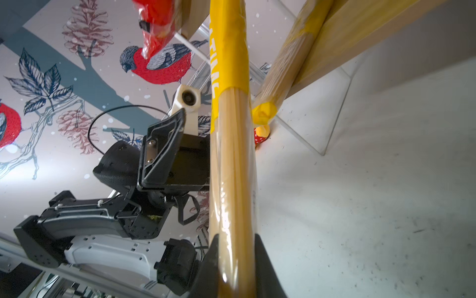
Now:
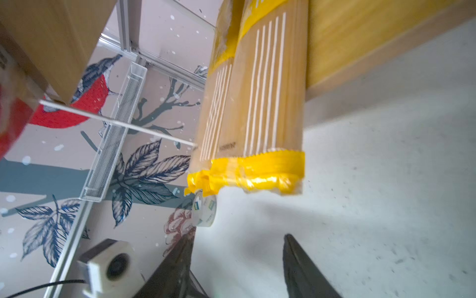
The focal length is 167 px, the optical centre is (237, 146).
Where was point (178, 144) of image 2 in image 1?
hidden
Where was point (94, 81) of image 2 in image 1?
[183, 56]
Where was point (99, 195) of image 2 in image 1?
hidden
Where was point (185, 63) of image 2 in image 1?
[255, 58]
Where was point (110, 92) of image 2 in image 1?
[191, 66]
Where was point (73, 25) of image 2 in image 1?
out of view
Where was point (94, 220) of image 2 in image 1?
hidden
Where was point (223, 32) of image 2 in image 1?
[303, 17]
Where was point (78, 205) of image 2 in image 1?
hidden
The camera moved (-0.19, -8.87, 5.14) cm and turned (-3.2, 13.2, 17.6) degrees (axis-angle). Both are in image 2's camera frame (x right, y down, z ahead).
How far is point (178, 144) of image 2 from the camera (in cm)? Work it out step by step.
In image 1: hidden, so can't triangulate
Estimated depth ≈ 73.5 cm
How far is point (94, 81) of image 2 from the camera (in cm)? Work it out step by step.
In image 1: (183, 56)
Lens distortion: small, but non-square pixels can throw off triangulation
Estimated depth ≈ 62.0 cm
